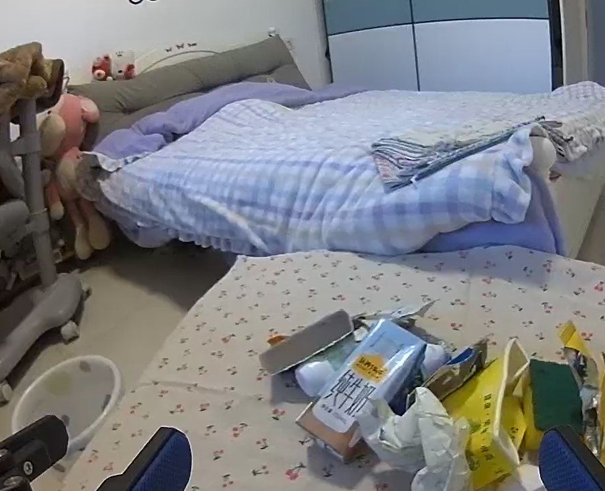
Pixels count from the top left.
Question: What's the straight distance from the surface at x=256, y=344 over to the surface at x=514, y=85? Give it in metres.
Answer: 2.29

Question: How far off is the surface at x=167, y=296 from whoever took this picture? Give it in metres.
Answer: 1.39

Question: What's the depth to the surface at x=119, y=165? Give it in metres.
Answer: 1.50

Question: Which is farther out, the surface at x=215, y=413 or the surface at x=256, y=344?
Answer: surface at x=256, y=344

